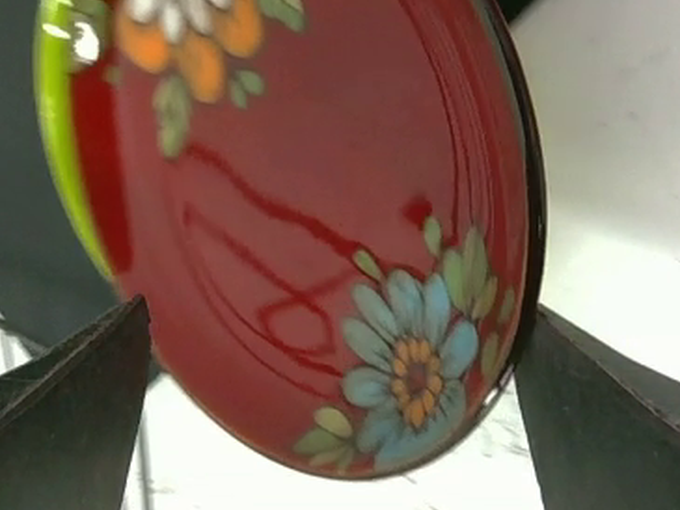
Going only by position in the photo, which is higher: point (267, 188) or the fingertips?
point (267, 188)
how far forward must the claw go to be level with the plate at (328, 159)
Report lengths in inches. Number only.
1.3
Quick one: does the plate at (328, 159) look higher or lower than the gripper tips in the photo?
higher
